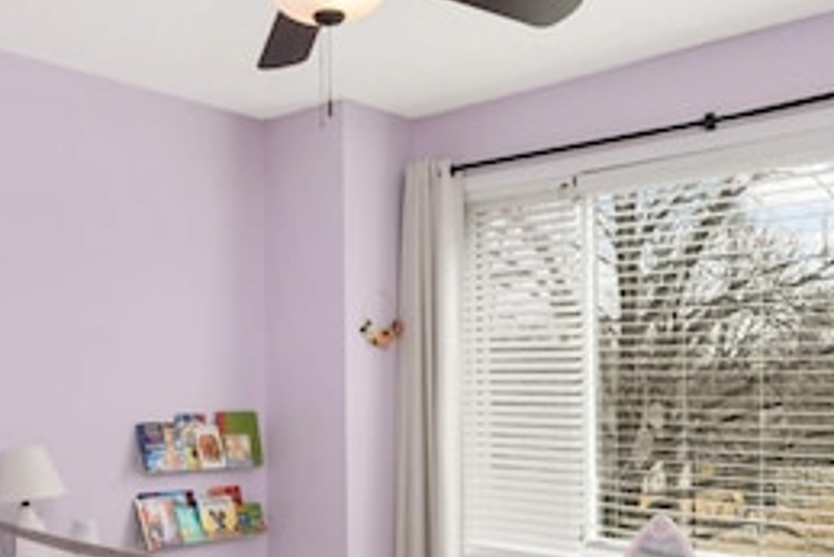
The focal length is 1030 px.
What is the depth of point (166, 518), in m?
4.04
